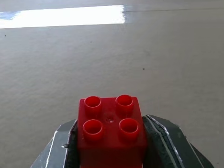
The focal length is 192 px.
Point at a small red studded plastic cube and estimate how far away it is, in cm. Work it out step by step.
Pixel: (109, 138)
Opposite edges: (77, 138), (146, 138)
Apparent size = 146 - 77 = 69 px
True size ≈ 2.9 cm
Distance from the camera = focal length * true size / apparent size = 192 * 2.9 / 69 = 8.1 cm
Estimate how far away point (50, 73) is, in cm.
18.1
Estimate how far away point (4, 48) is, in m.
0.225
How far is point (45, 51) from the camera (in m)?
0.208
